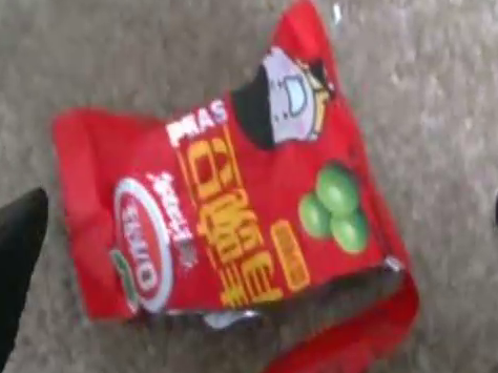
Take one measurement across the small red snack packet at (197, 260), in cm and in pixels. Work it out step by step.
Real size ≈ 6.3 cm
Edge pixels: (84, 302), (377, 194)
Size in the image = √((377 - 84)² + (302 - 194)²) = 312 px
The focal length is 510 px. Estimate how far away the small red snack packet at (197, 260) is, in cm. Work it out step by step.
Distance = focal length · real size / size in the image = 510 · 6.3 / 312 = 10.3 cm
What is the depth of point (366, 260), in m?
0.10
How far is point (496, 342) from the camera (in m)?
0.11
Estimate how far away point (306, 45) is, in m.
0.11
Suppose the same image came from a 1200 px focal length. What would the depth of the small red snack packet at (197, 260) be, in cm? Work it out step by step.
Distance = focal length · real size / size in the image = 1200 · 6.3 / 312 = 24.2 cm
